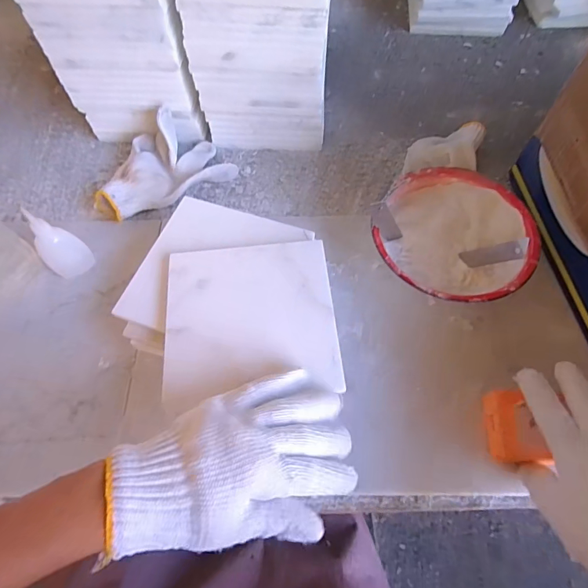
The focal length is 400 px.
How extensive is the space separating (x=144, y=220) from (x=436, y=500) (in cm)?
44.1

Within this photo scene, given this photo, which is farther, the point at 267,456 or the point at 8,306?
the point at 8,306

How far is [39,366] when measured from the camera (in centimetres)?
40.5

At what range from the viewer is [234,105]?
19.80 inches

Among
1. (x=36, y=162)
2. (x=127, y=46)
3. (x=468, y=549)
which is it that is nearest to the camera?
(x=127, y=46)

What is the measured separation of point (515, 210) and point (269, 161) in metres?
0.31

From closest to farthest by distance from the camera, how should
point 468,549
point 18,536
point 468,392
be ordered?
point 18,536 < point 468,392 < point 468,549

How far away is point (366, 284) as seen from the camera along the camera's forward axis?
44.2 centimetres

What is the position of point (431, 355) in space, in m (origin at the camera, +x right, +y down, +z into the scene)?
(0.142, 0.064, 0.413)

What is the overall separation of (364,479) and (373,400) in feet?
0.23

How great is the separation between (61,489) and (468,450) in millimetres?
326

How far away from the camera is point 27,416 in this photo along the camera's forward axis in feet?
1.26

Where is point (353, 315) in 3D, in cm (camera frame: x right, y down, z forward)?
(6.3, 2.2, 42.5)

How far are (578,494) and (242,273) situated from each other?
1.026ft

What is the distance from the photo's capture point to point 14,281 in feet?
1.41

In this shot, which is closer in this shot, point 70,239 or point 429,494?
point 429,494

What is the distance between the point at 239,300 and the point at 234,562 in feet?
0.94

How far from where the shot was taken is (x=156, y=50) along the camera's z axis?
0.44 meters

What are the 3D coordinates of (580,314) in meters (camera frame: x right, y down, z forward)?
(0.297, 0.021, 0.417)

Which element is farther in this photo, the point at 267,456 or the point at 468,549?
the point at 468,549

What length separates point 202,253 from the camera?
1.295 feet

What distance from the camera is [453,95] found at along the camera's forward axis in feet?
1.96

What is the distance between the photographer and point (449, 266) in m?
0.42
